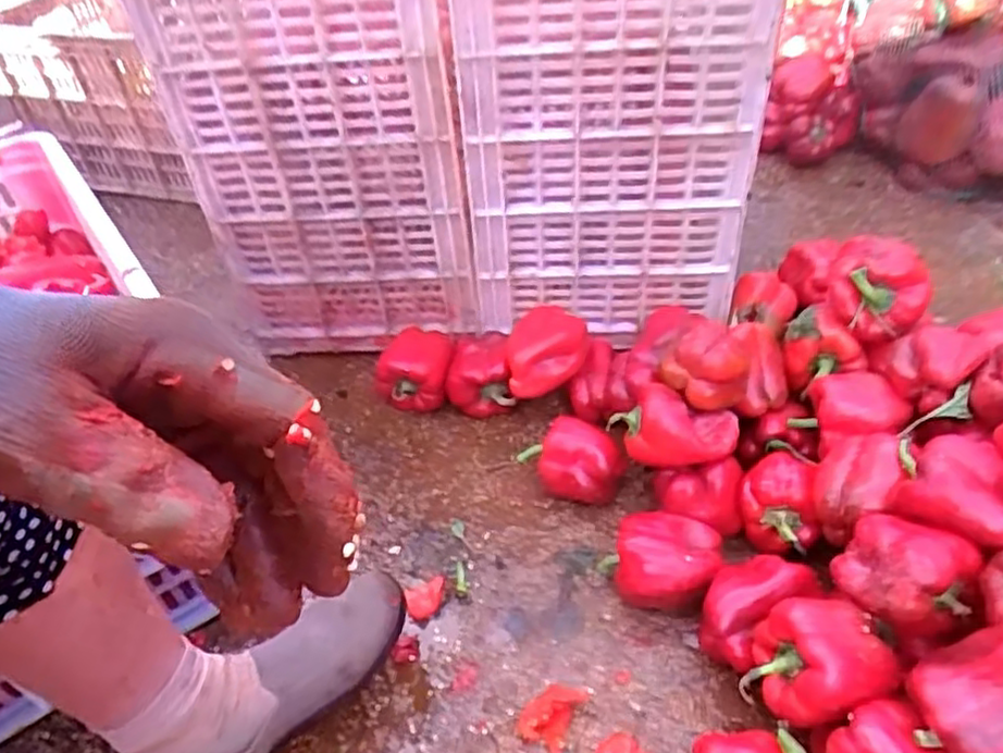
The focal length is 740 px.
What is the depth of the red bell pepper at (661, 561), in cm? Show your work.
Opposite edges: (616, 561), (723, 561)
Actual span ≈ 9.4 cm
Apparent span = 723 - 616 = 107 px
Depth = focal length * actual span / apparent span = 740 * 9.4 / 107 = 65.0 cm
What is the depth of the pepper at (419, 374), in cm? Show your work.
Opposite edges: (414, 326), (414, 412)
Actual span ≈ 10.2 cm
Apparent span = 412 - 326 = 86 px
Depth = focal length * actual span / apparent span = 740 * 10.2 / 86 = 87.8 cm
